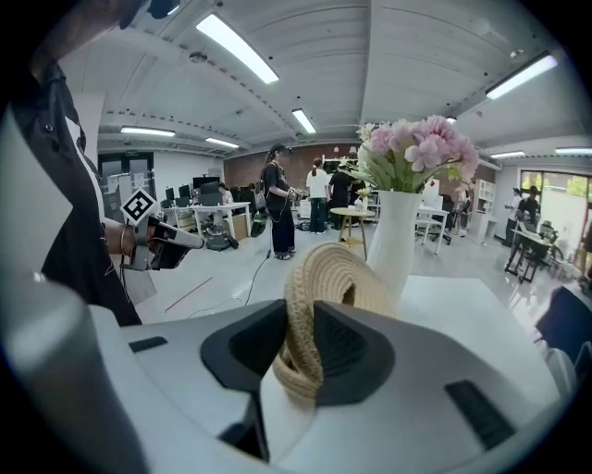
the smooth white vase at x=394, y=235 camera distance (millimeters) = 212
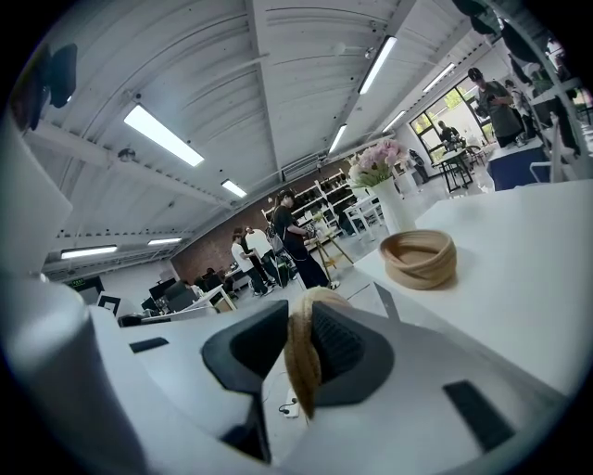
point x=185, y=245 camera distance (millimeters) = 4526
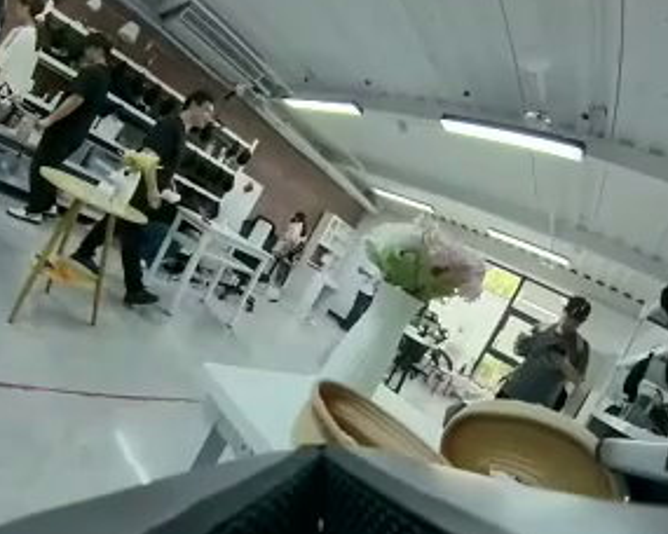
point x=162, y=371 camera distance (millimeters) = 1803
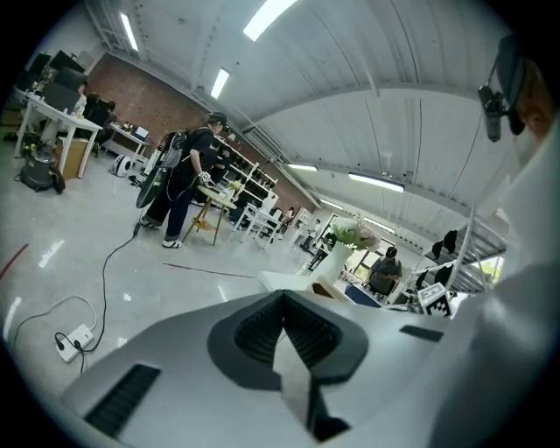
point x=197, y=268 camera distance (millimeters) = 1268
